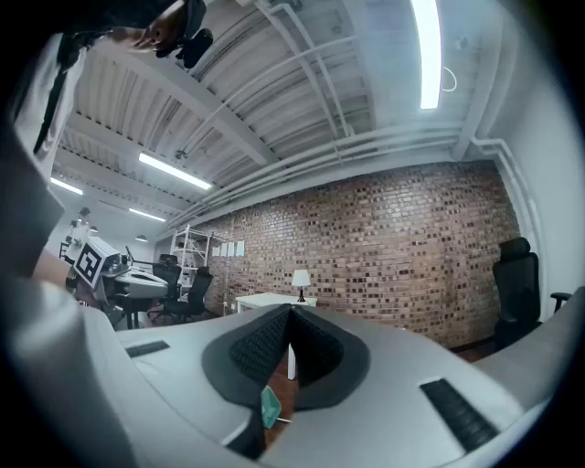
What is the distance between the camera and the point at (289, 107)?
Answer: 1.32m.
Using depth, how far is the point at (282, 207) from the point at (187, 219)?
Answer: 4.08m.
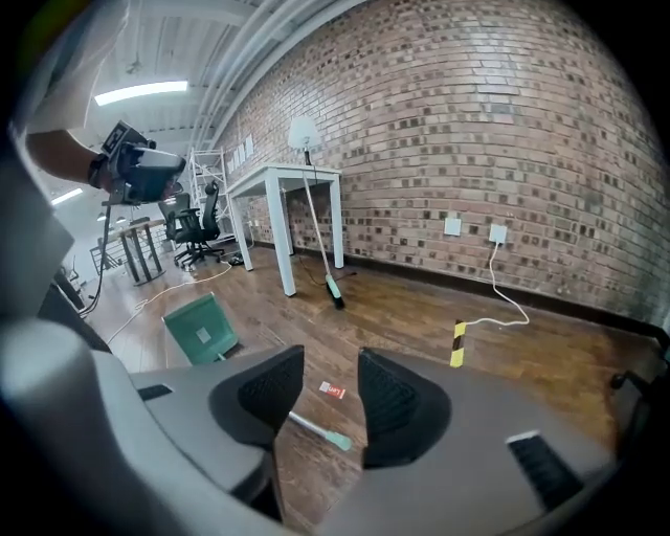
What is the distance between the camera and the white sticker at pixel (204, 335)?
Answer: 0.51m.
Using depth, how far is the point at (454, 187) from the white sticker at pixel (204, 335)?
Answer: 1.37m.
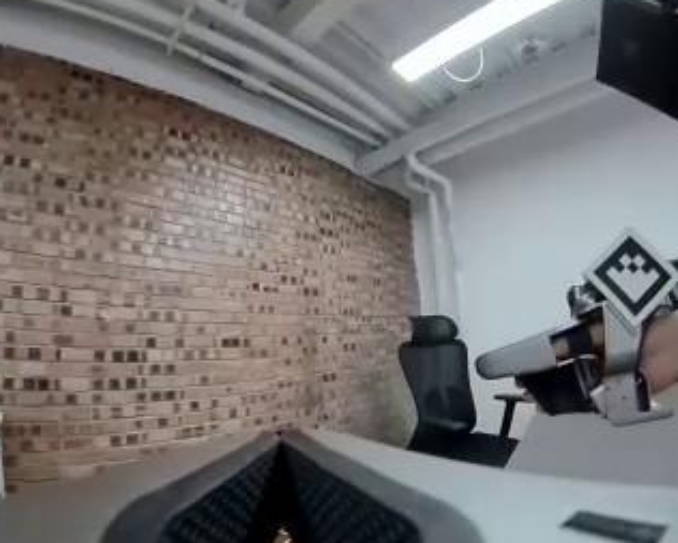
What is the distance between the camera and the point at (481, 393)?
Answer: 2.43m.
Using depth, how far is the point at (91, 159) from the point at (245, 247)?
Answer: 0.88m.
